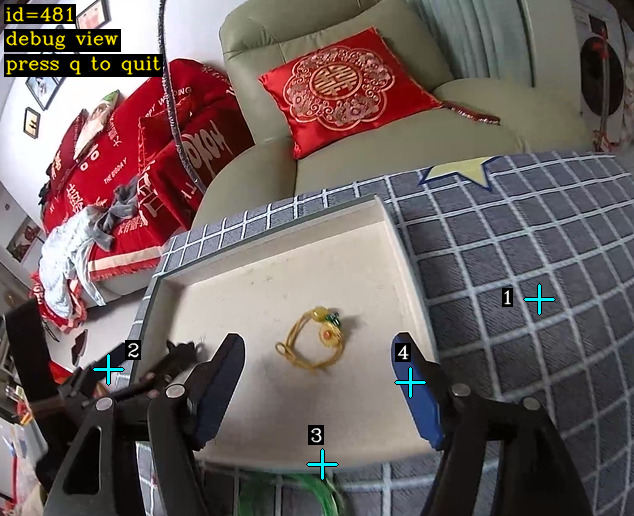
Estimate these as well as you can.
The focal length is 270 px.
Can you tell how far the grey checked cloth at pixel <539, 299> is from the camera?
roughly 14.8 cm

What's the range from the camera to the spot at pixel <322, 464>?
roughly 12.2 cm

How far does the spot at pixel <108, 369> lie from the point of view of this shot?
roughly 17.8 cm

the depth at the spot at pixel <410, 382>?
roughly 8.8 cm

